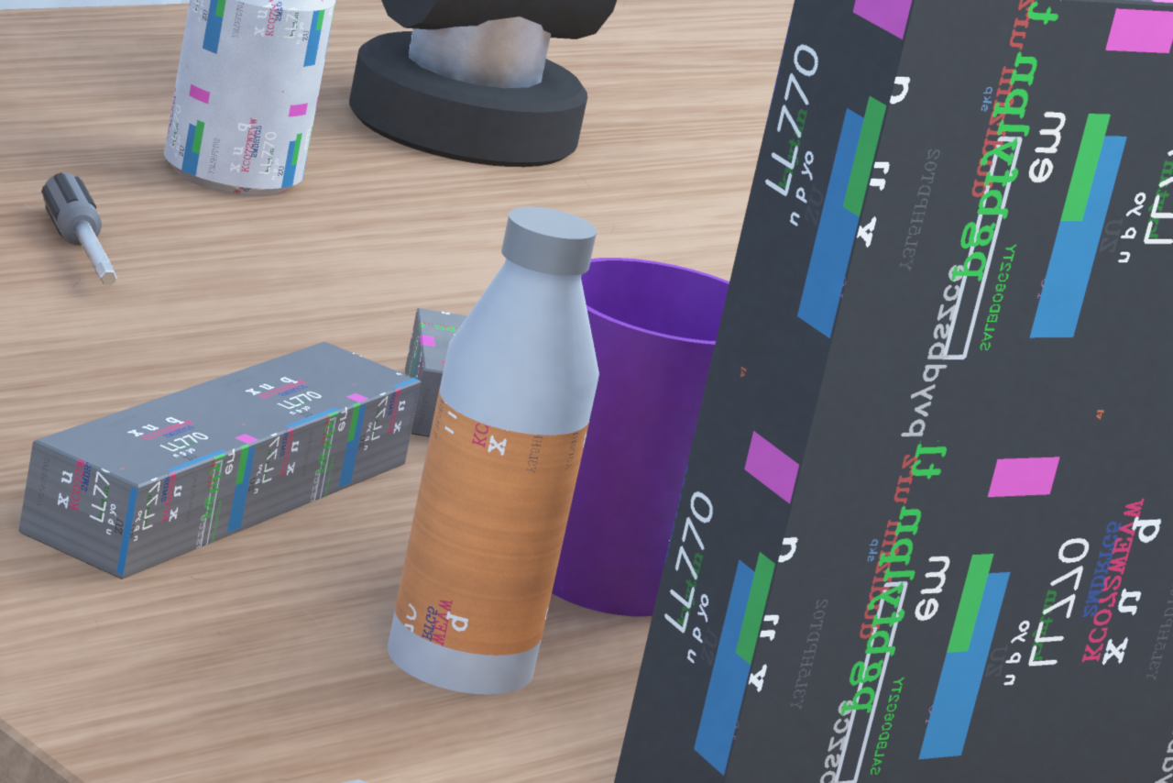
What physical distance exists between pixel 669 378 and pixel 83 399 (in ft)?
0.864

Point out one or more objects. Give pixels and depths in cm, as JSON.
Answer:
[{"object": "bottle", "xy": [501, 466], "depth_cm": 117.4}]

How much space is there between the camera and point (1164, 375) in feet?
3.651

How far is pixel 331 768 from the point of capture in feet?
3.707

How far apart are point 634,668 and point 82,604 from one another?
19.7 centimetres

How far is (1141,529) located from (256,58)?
2.056 feet

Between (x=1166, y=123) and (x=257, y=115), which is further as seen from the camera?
(x=257, y=115)

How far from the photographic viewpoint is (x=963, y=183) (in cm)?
103.7

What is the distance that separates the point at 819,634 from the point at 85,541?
0.960 feet

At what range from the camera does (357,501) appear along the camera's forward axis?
1.341 meters

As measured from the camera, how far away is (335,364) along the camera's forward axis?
4.491 feet

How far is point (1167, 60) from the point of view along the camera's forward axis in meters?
1.059

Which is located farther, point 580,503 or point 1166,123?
point 580,503

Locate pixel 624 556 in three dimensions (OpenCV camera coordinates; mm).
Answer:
(14, 60, 1279)

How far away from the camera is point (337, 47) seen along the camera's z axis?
1.936 m

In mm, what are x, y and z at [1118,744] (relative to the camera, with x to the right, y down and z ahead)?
(177, 117, 1172)

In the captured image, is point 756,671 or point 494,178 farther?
point 494,178

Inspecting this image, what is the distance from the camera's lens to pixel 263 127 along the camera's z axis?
164.3cm
